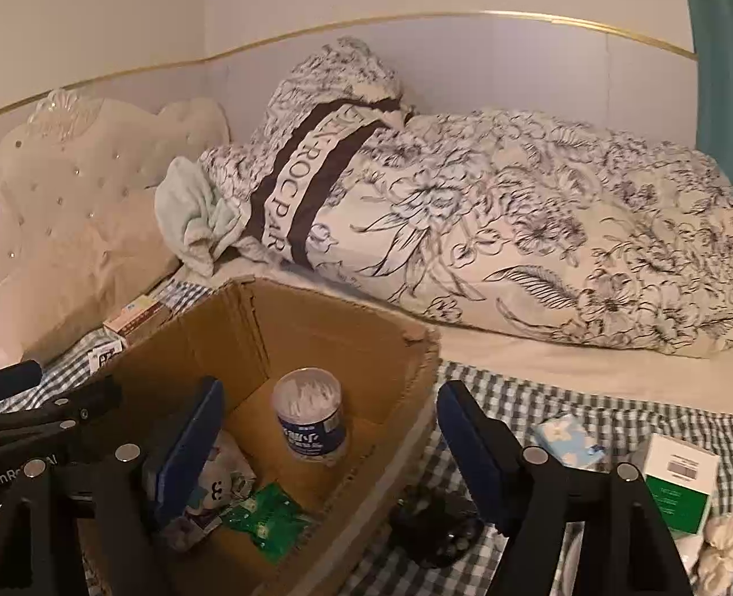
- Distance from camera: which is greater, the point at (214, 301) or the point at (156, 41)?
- The point at (156, 41)
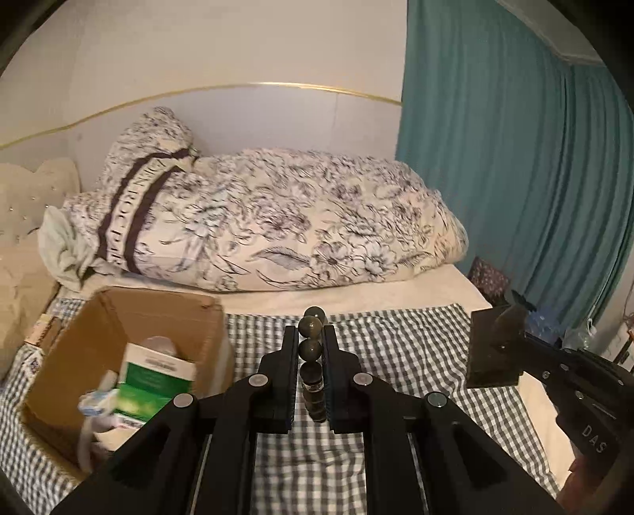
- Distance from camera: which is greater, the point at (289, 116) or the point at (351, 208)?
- The point at (289, 116)
